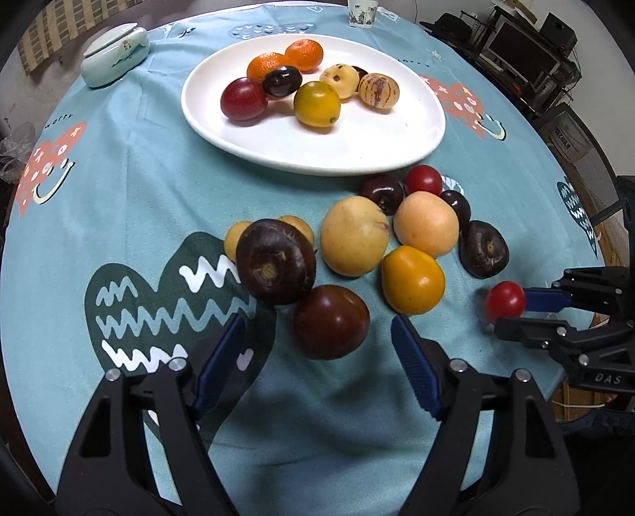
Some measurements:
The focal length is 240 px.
More than 3.8 inches between the camera and pixel (518, 274)? -> yes
Pixel (454, 362) and pixel (505, 115): which one is nearer to the camera? -> pixel (454, 362)
Depth to pixel (389, 453), please. No need to be exact. -> about 4 inches
Depth check: which is nearer the camera, pixel (317, 309) or pixel (515, 218)? -> pixel (317, 309)
In this image, is pixel (214, 176) over 9 inches away from the camera? -> no
